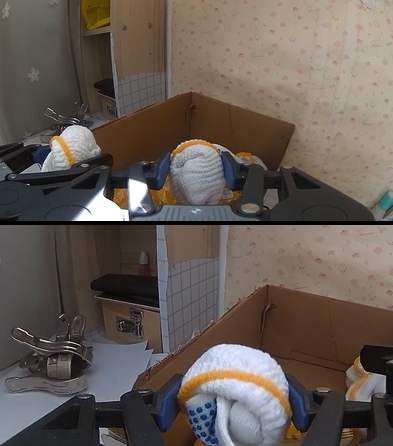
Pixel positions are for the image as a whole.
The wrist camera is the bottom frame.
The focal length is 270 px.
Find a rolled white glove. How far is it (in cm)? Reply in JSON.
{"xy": [237, 394], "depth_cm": 10.6}
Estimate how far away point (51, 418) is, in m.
0.07
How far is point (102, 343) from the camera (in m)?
0.43
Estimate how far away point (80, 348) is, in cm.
32.4
